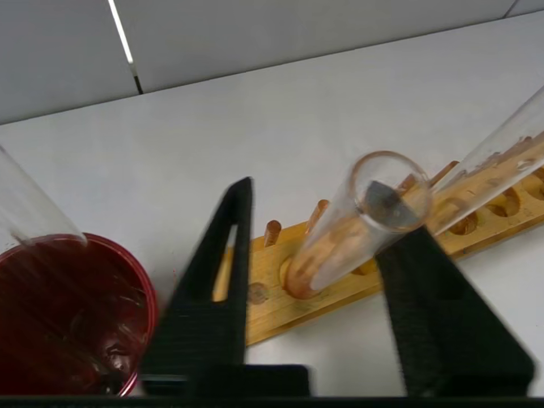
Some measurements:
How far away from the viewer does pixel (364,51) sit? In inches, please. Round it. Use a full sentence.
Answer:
Pixel (364,51) lies at roughly 14in from the camera.
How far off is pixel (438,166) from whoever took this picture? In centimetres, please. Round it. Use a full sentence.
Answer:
Pixel (438,166) is at a depth of 30cm.
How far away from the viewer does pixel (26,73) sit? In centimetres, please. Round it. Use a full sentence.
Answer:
Pixel (26,73) lies at roughly 25cm from the camera.
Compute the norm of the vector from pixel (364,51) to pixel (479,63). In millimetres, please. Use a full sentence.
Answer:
A string stretched from pixel (364,51) to pixel (479,63) would measure 119mm.
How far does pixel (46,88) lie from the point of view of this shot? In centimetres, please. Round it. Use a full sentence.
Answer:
The distance between the lens and pixel (46,88) is 27cm.
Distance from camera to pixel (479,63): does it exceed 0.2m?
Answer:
yep
